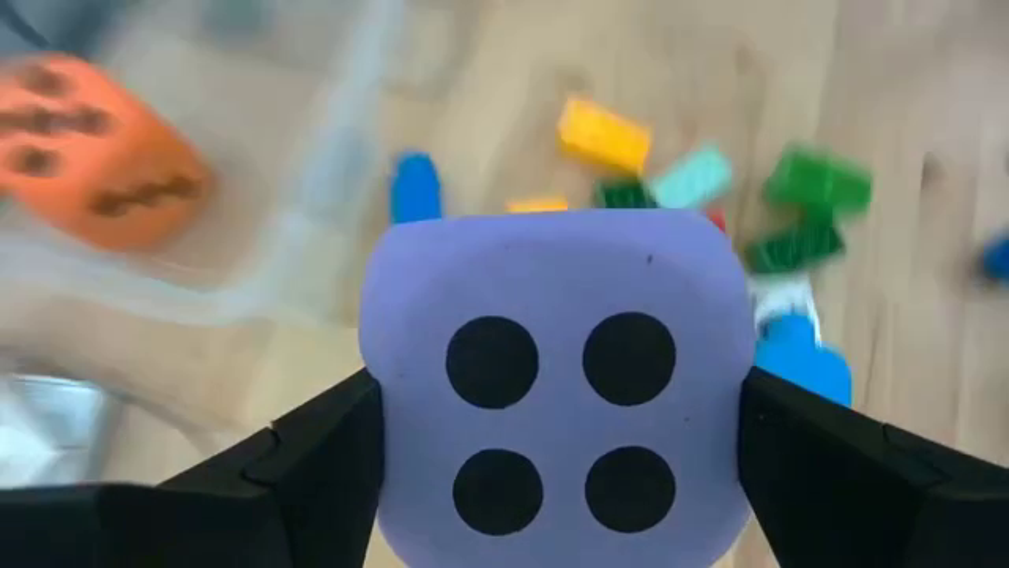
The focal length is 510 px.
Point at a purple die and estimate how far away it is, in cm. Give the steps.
Position in the image: (558, 338)
Opposite edges: (383, 388), (740, 388)
Size in the image = 740 - 383 = 357 px
Actual size ≈ 6.6 cm
Distance from the camera = focal length * actual size / size in the image = 510 * 6.6 / 357 = 9.4 cm
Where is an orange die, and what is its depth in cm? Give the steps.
Position in the image: (103, 171)
Opposite edges: (43, 218), (133, 98)
Size in the image = sqrt((133 - 43)^2 + (218 - 98)^2) = 150 px
Actual size ≈ 7.8 cm
Distance from the camera = focal length * actual size / size in the image = 510 * 7.8 / 150 = 26.5 cm
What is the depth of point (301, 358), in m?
0.33
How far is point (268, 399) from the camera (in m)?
0.32
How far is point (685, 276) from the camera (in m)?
0.09
